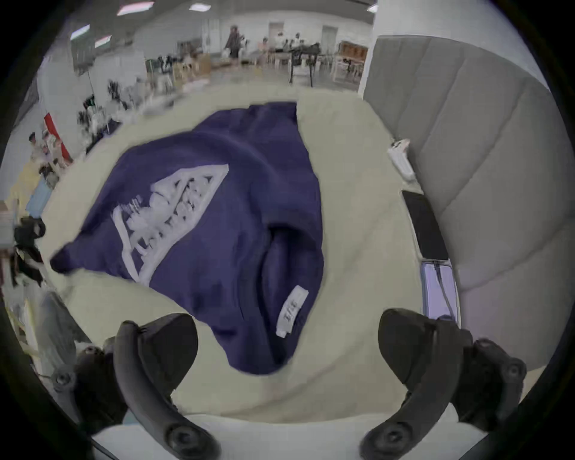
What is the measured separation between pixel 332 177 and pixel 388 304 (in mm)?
237

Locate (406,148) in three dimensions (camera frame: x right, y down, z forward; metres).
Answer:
(0.290, -0.200, 0.317)

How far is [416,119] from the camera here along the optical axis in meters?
0.284

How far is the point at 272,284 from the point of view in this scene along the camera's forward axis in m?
0.185

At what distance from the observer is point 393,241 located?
9.41 inches

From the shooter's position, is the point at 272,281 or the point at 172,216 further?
the point at 172,216

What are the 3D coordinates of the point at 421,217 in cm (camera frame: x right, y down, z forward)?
(25.8, -2.6, 26.2)

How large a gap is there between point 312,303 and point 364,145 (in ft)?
1.320

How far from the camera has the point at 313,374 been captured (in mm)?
147

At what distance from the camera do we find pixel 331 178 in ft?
0.997

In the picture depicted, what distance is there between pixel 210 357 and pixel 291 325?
0.351 feet

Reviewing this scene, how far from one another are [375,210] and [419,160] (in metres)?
0.206

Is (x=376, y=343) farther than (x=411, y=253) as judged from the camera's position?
No

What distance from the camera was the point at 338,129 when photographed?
0.418m

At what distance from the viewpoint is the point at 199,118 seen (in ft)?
1.458

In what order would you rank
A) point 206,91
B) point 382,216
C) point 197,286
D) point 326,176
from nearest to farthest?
point 197,286 < point 382,216 < point 326,176 < point 206,91

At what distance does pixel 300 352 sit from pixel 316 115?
0.598 metres

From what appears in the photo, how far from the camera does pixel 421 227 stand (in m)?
0.249

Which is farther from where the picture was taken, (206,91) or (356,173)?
(206,91)

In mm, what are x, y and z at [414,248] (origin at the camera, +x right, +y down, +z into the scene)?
(212, 29, 233)

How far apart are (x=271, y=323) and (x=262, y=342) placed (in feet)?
0.079

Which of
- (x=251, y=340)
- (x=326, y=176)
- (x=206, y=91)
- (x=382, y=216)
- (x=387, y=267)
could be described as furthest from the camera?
(x=206, y=91)

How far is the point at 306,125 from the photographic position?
0.414 metres
